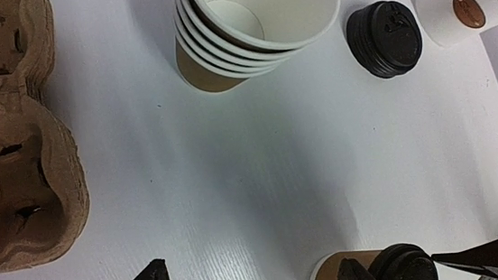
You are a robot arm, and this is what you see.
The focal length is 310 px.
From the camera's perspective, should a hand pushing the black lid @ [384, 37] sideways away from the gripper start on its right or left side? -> Left
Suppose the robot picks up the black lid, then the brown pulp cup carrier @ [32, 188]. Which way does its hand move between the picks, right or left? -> Left
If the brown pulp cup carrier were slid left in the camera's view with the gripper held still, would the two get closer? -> No
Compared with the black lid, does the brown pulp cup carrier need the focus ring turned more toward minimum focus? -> Yes
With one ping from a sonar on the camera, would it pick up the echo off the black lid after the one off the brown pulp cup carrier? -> Yes
